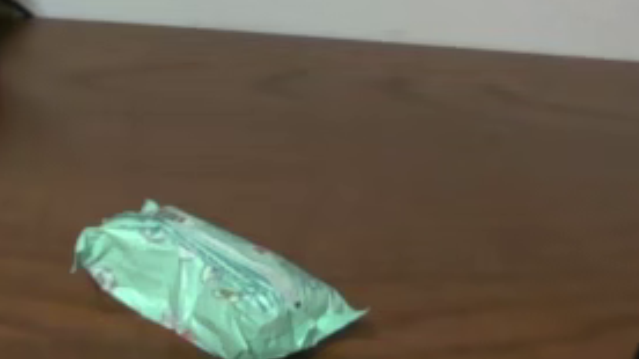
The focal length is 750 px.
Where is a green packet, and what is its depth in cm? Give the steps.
Location: (204, 283)
Edge pixels: (92, 228), (318, 340)
Size in pixels = sqrt((318 - 92)^2 + (340 - 228)^2) = 252 px
Actual size ≈ 10.8 cm
Depth = focal length * actual size / size in pixels = 750 * 10.8 / 252 = 32.1 cm
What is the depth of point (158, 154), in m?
0.446
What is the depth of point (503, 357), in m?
0.320
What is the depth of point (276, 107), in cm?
49.8
